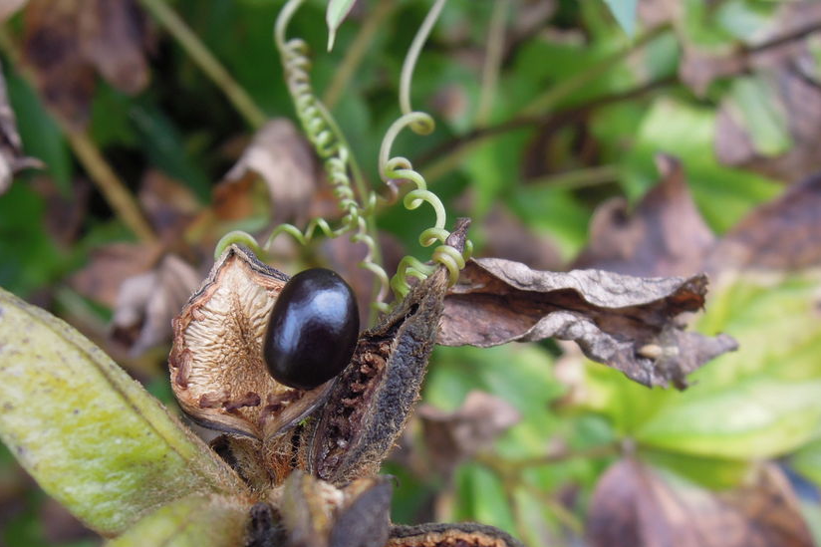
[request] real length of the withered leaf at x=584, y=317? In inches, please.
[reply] 1
